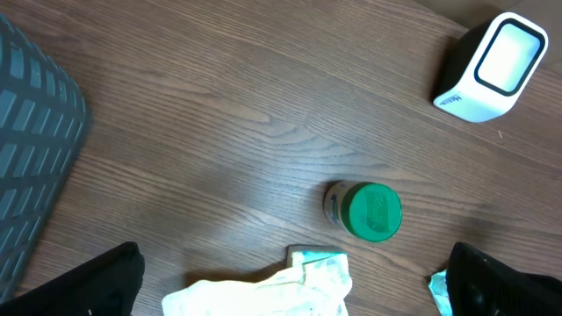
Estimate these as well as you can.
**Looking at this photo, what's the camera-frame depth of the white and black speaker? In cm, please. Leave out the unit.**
36.8

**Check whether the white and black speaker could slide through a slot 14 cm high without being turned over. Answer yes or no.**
yes

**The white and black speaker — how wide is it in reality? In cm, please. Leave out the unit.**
10.7

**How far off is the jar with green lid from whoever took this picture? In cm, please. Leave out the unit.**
31.2

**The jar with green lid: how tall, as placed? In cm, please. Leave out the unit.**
8.6

